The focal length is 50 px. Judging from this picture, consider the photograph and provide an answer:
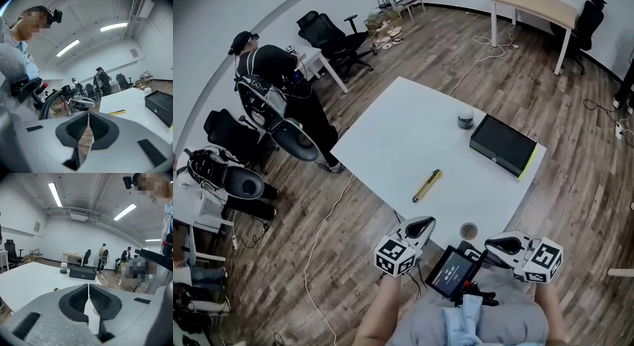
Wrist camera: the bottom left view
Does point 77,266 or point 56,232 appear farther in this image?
point 56,232

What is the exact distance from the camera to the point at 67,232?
284.7cm

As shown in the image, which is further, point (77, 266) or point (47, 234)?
point (47, 234)

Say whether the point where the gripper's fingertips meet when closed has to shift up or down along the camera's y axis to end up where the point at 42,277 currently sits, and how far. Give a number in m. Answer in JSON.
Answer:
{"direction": "down", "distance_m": 0.097}

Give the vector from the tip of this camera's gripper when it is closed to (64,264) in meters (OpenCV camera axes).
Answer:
(-0.233, -0.003, 0.386)

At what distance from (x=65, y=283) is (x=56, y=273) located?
185 mm

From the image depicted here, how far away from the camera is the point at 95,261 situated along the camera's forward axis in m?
3.346

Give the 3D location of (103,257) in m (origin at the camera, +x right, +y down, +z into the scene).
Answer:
(0.894, -0.079, 2.585)

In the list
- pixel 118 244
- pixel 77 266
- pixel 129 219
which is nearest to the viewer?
pixel 77 266

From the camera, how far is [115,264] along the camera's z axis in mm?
3536

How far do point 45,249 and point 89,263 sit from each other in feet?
10.114

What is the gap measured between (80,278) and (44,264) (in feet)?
1.714

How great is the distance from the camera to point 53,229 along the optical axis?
2688mm

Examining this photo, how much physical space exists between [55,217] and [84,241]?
2593 mm

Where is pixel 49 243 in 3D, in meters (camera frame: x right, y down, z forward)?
(-2.416, -1.052, 2.805)

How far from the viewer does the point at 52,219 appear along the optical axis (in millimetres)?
2540

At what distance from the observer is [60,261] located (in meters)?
3.104

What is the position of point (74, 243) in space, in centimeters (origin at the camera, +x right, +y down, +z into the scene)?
(-76.0, -100.5, 300.6)

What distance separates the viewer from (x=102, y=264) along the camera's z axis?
2600 mm

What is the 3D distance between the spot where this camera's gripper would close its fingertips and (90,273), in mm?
351

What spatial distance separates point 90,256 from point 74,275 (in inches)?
112.84

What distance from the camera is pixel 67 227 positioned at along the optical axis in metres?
2.786

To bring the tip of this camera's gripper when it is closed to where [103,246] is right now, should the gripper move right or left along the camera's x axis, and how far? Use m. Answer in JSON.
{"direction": "right", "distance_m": 0.991}

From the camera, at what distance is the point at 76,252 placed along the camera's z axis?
312.4 centimetres

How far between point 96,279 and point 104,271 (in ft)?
9.441

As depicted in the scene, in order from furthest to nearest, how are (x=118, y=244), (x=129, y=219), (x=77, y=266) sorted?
(x=118, y=244), (x=129, y=219), (x=77, y=266)

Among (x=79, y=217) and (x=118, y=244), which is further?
(x=118, y=244)
